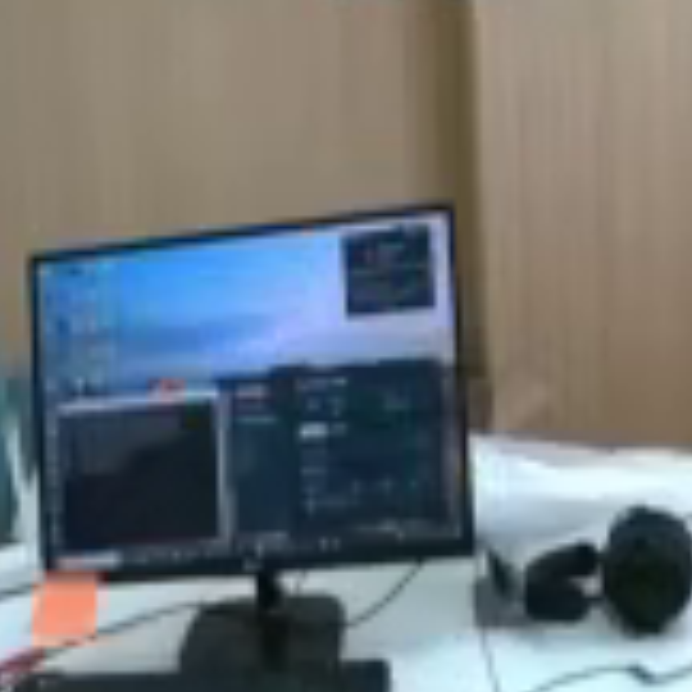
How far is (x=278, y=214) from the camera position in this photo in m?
2.756

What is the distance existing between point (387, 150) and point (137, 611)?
1770 mm

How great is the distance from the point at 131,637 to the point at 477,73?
73.54 inches

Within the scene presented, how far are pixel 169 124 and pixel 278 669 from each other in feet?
6.288

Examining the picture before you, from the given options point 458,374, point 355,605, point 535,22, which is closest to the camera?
point 458,374

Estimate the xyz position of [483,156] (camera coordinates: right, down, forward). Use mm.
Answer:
(412, -429, 2655)

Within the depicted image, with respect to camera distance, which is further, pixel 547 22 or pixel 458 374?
pixel 547 22

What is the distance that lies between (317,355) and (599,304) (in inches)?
72.66

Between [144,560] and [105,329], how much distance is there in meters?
0.224

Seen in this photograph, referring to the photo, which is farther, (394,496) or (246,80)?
(246,80)

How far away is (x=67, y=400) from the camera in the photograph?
1.100 m

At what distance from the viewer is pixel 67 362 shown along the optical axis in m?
1.101

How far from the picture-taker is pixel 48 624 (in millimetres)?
1048

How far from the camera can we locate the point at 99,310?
1.100 m

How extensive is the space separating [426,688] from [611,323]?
6.323ft

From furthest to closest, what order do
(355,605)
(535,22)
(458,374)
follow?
(535,22) → (355,605) → (458,374)

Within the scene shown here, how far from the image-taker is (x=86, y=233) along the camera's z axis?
270.7 cm

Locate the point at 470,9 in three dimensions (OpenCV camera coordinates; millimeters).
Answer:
(374, -763, 2642)

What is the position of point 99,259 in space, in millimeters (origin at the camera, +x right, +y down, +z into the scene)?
(-314, -83, 1103)

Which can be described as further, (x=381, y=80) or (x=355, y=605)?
(x=381, y=80)

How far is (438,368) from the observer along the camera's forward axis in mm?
1067

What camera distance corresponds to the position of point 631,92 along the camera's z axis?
2.700 meters

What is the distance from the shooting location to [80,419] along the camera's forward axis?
109.8 centimetres
